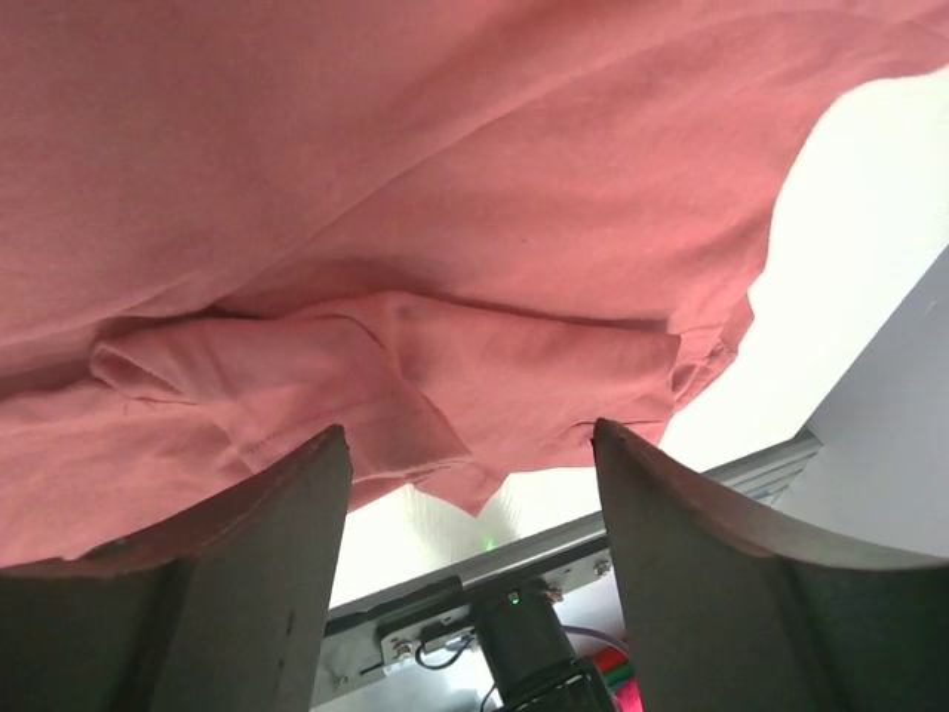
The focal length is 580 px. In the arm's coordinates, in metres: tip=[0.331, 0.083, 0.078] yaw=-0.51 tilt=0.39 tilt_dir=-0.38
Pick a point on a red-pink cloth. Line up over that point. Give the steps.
Red-pink cloth: at (455, 230)
Going straight down, the gripper lands at: (407, 312)
Gap right in the image ≈ 0.021 m
Gap up in the image ≈ 0.018 m
Image right, in the arm's axes = (cos(yaw), sin(yaw)) = (cos(-0.51), sin(-0.51)) = (0.873, -0.488)
Image up, in the arm's axes = (-sin(yaw), cos(yaw)) = (0.488, 0.873)
Move = gap right × image right + gap up × image up = 0.021 × (0.873, -0.488) + 0.018 × (0.488, 0.873) = (0.027, 0.005) m
Goal = tip + move = (0.331, 0.083) + (0.027, 0.005) = (0.358, 0.088) m
Length of the move = √(0.027² + 0.005²) = 0.027 m
Lined up already (within 0.02 m)? 0.027 ≥ 0.02, so no
